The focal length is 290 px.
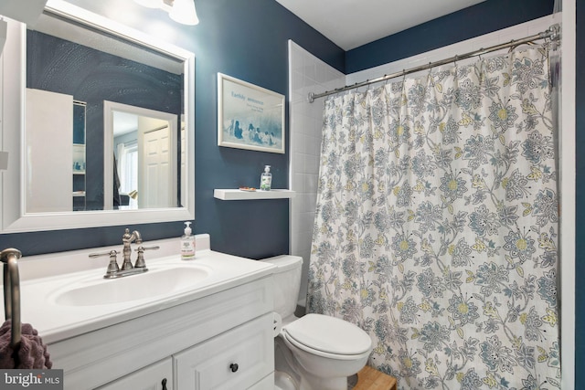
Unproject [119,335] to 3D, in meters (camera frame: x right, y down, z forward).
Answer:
(-0.45, 0.36, 0.75)

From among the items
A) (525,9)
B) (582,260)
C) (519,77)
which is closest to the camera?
(582,260)

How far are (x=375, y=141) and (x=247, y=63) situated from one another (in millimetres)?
926

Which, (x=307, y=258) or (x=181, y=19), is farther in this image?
(x=307, y=258)

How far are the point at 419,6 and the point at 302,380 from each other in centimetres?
249

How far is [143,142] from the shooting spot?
1306 millimetres

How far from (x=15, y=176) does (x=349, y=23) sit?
7.28 ft

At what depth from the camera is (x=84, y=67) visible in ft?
3.72

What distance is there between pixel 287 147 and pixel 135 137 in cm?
100

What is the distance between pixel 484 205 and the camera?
1.49 metres

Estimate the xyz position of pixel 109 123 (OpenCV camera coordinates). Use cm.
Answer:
(-75, -29, 120)

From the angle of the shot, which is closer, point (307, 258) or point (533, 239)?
point (533, 239)

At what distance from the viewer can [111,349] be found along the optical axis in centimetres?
74

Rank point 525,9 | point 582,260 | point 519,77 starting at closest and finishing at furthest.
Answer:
point 582,260 → point 519,77 → point 525,9

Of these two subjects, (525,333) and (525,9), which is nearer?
(525,333)

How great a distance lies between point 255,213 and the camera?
182 centimetres

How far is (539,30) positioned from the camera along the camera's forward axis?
1.80 m

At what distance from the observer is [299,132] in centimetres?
212

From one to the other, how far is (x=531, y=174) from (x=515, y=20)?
3.87 feet

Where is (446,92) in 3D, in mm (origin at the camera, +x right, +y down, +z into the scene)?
(850, -565, 1607)

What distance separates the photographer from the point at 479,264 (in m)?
1.49

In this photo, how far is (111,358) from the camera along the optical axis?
2.43 feet

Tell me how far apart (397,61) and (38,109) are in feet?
7.60
